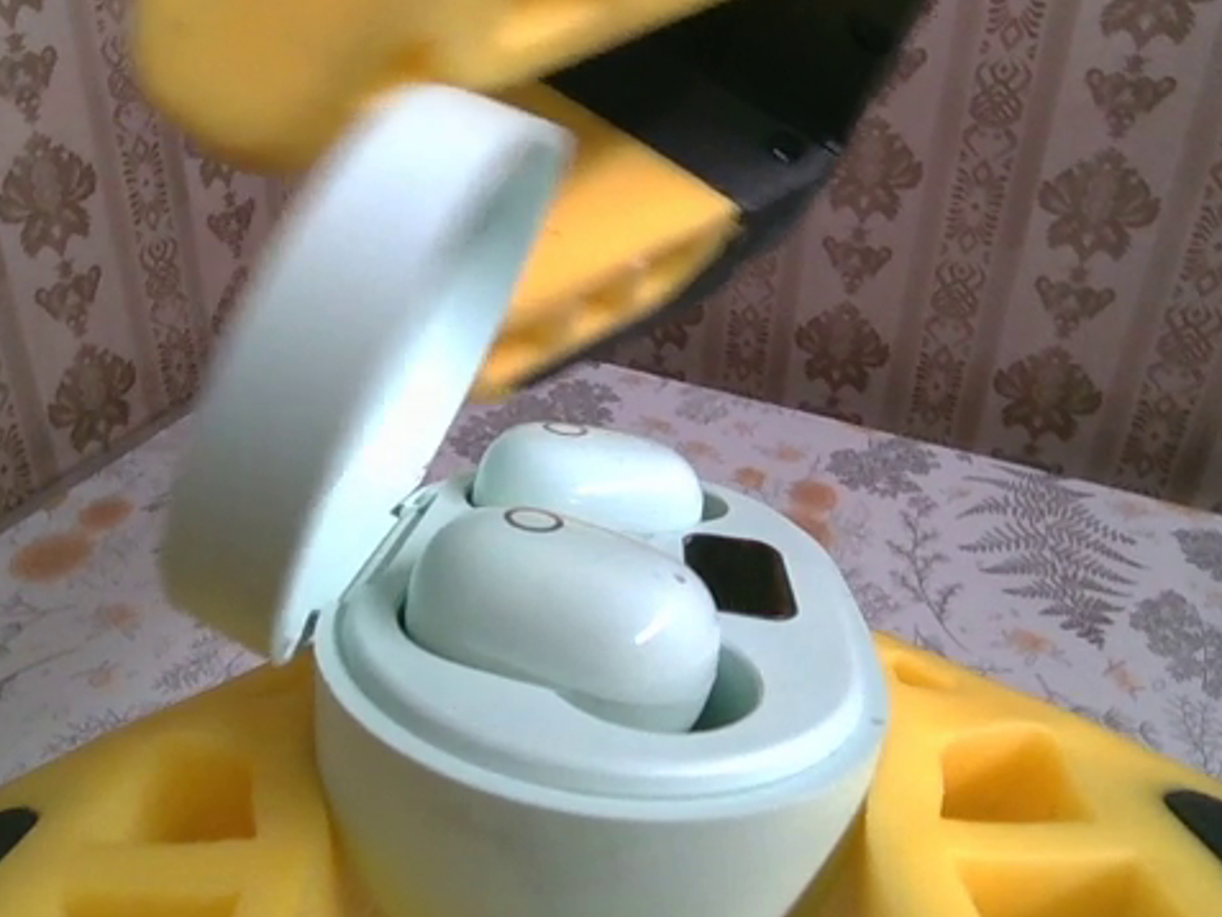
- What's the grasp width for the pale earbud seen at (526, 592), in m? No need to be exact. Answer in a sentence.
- The pale earbud seen at (526, 592) has a width of 0.01 metres.
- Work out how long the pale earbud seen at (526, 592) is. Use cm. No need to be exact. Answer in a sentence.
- From one end to the other, the pale earbud seen at (526, 592) is roughly 2 centimetres.
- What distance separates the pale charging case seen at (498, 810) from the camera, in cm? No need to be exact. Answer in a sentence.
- From the lens, the pale charging case seen at (498, 810) is about 5 centimetres away.
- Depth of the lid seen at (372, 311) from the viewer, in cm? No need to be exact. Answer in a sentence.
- The depth of the lid seen at (372, 311) is 5 centimetres.
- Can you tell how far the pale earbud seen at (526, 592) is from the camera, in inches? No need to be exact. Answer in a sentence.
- In camera coordinates, the pale earbud seen at (526, 592) has a depth of 2 inches.
